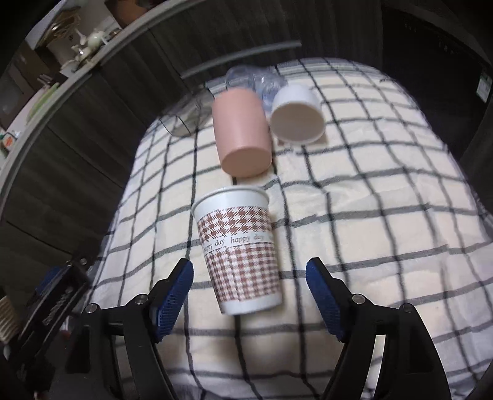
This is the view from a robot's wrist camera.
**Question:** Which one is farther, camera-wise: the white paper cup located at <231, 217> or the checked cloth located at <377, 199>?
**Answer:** the checked cloth

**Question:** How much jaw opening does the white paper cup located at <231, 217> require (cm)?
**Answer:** approx. 5.4cm

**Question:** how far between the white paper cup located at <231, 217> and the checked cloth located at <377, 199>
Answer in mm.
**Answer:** approx. 154mm

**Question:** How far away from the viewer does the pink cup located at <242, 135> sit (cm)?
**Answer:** approx. 18.8cm

